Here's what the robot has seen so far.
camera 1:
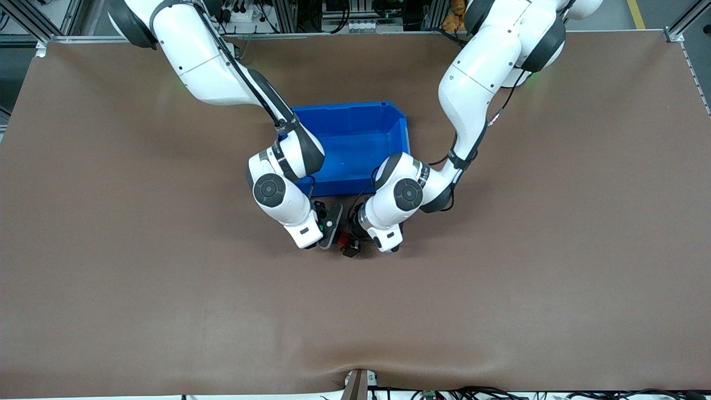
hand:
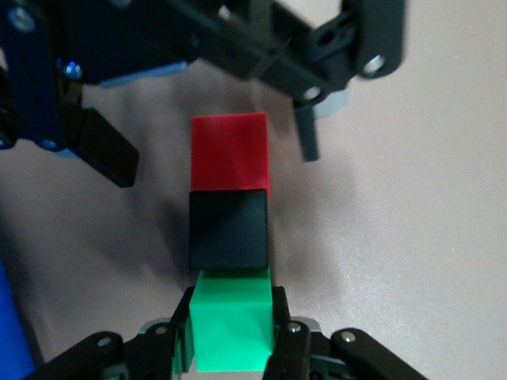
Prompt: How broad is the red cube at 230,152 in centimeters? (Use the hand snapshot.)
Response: 3.4 centimeters.

